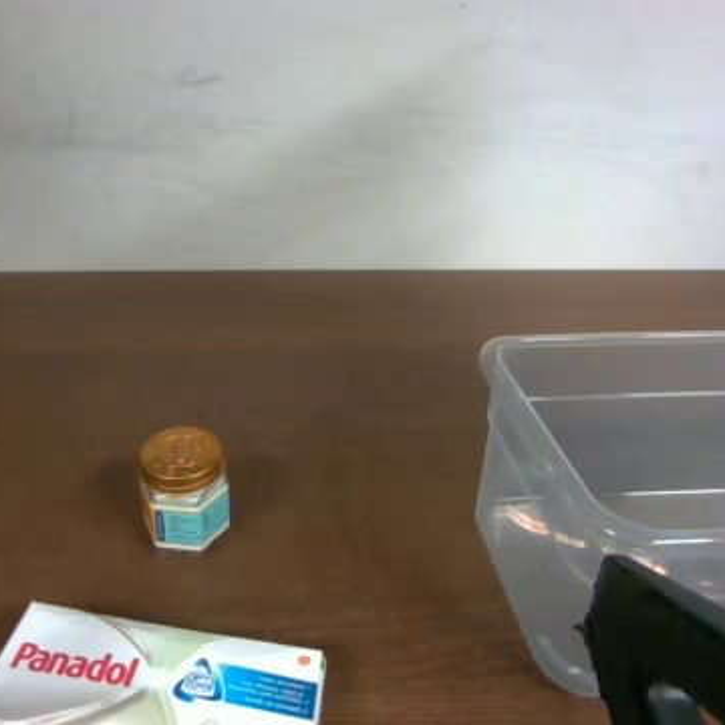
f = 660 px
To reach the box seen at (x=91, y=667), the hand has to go left.
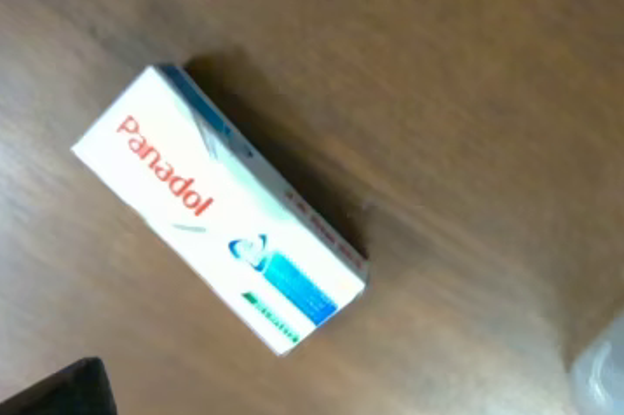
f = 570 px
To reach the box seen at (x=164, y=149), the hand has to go left.
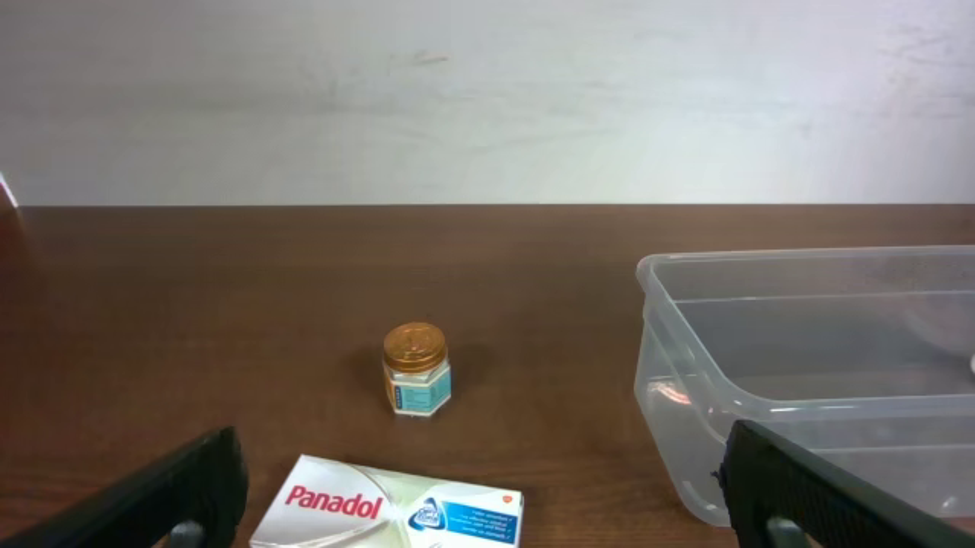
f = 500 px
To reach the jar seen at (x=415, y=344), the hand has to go left.
